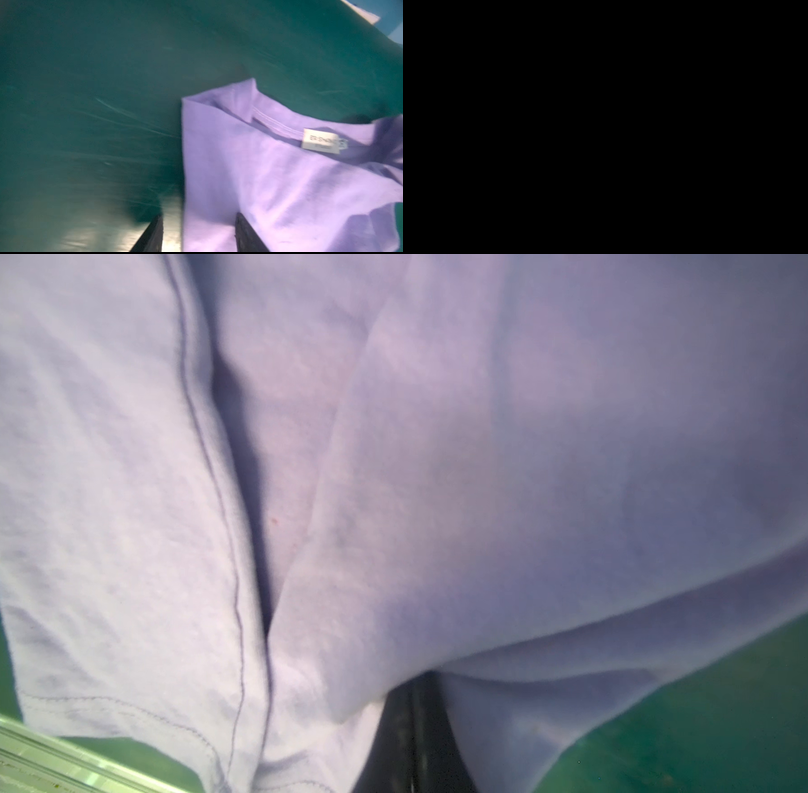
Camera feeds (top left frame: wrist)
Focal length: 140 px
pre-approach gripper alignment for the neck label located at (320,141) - Right: 4.1in, up: 1.0in.
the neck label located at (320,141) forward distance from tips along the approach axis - 1.6in.
